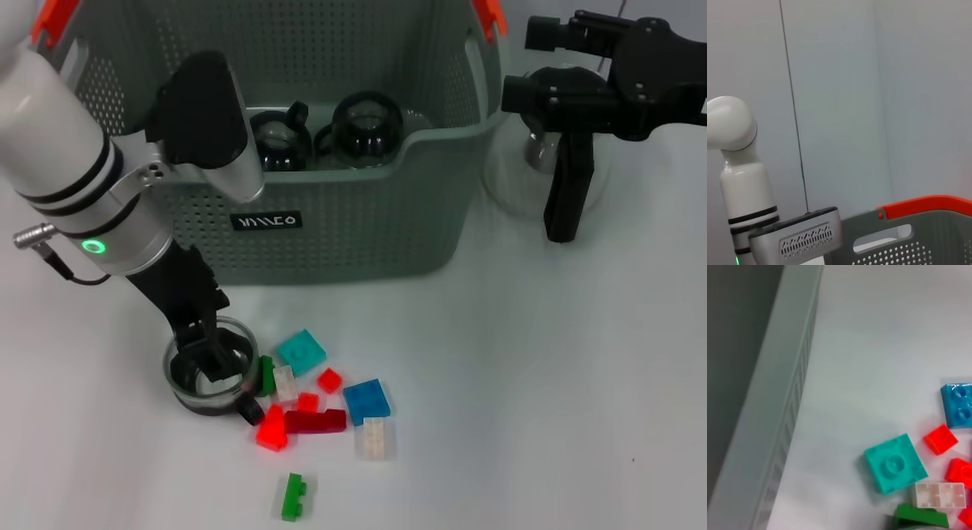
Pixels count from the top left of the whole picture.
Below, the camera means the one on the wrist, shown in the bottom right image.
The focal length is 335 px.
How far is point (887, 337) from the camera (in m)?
0.26
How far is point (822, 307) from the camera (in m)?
0.27
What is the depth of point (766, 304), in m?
0.26
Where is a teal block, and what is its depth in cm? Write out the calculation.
Location: (895, 462)
Edge pixels: (871, 475), (917, 453)
Apparent size = sqrt((917 - 871)^2 + (475 - 453)^2) = 51 px
True size ≈ 3.3 cm
Depth = focal length * true size / apparent size = 335 * 3.3 / 51 = 21.7 cm
